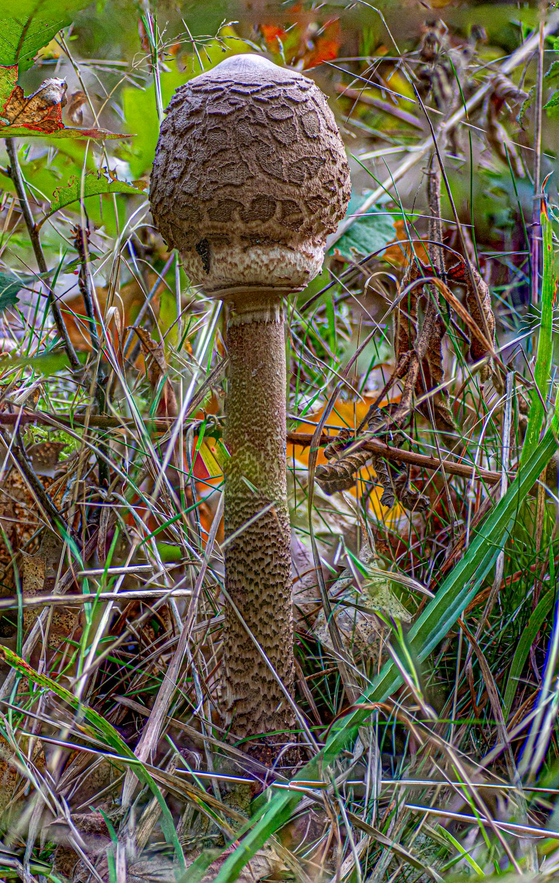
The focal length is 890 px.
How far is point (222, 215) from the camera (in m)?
0.257
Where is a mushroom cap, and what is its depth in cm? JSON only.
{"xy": [250, 176], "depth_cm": 25.3}
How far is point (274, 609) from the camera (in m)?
0.290
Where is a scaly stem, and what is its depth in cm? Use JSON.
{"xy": [259, 525], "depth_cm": 29.1}
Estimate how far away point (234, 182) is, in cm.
25.3
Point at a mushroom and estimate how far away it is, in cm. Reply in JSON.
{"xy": [251, 261], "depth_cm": 26.5}
